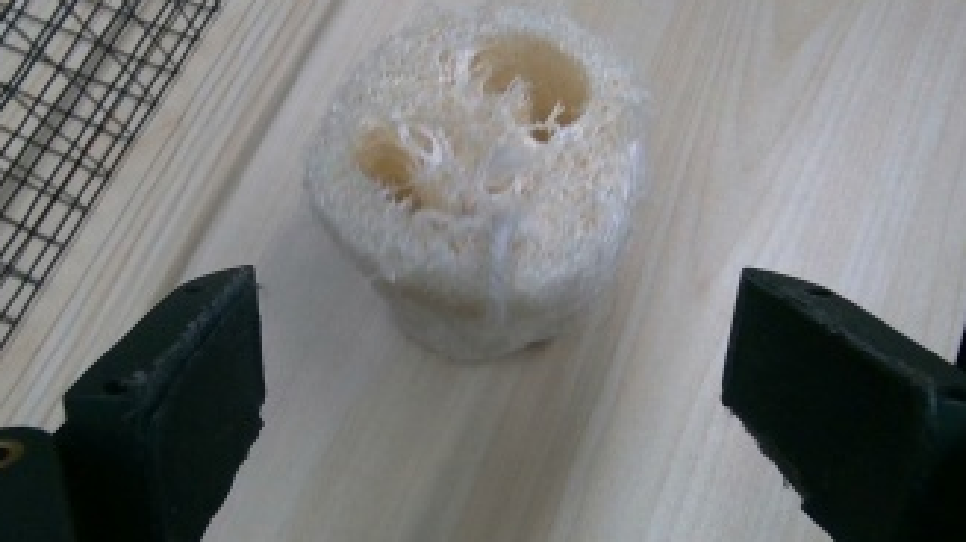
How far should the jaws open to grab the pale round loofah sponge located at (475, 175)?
6.2cm
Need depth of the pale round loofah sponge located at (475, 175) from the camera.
10.7cm
